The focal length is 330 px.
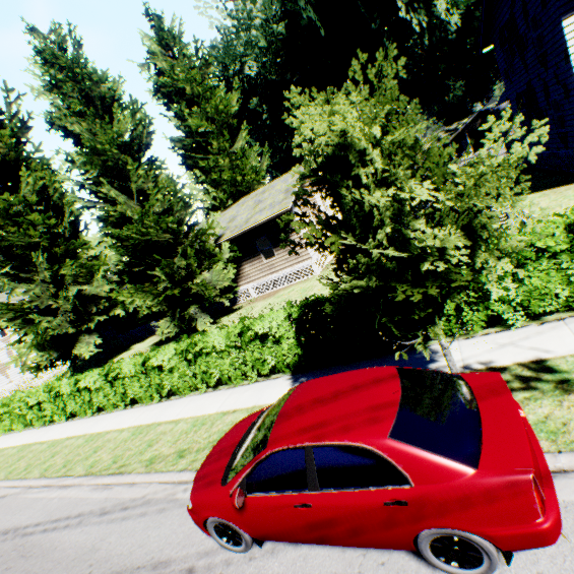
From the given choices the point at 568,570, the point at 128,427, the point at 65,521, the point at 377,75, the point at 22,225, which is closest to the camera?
the point at 568,570

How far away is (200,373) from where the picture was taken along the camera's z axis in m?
10.1

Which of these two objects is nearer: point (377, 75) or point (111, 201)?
point (377, 75)

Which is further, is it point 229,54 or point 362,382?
point 229,54

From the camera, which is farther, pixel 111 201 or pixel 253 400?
pixel 111 201

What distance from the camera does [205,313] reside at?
1957cm

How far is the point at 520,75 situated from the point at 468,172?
19719mm

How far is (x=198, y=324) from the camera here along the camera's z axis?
62.9 feet

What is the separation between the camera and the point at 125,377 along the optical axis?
1183 centimetres

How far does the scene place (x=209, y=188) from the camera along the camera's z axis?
25.3 meters

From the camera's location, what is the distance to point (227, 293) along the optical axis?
1972cm

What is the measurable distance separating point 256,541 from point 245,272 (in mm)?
18311

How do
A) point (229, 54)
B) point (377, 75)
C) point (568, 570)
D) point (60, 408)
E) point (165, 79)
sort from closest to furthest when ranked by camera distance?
point (568, 570) → point (377, 75) → point (60, 408) → point (165, 79) → point (229, 54)

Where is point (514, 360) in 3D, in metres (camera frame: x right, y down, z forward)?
(3.94, 1.27, 5.65)

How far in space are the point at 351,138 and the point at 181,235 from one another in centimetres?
1691

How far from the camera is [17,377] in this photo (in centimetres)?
3329

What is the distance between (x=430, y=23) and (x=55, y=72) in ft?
78.3

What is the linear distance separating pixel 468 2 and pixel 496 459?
3104 cm

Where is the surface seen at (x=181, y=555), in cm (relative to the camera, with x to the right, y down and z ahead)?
(-167, 422, 501)

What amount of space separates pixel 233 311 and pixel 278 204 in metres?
7.52

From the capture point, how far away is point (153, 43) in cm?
2504

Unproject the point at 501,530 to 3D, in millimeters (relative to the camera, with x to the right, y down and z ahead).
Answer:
(1916, 2184, 2882)

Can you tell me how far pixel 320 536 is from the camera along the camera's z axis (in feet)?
12.5
